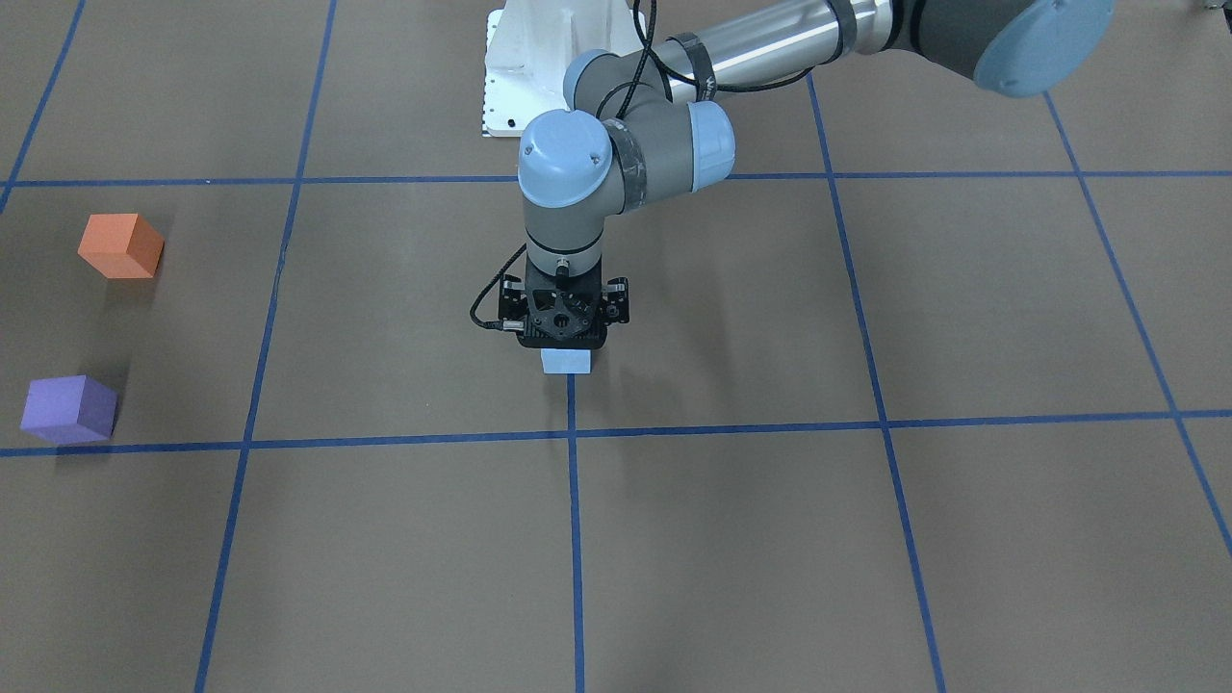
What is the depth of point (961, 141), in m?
1.067
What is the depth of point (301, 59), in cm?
106.8
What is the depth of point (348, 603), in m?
0.745
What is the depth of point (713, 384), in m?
0.875
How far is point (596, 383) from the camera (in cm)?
86.2
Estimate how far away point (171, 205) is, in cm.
94.3
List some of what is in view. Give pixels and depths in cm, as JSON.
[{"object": "purple foam block", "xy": [60, 410], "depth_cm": 75.3}]
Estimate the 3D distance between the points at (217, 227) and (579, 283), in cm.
60.2
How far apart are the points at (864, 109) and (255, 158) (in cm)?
94.8
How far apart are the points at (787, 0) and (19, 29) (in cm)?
120.1
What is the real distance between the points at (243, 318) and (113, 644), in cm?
39.9
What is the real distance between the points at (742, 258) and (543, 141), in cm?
49.1
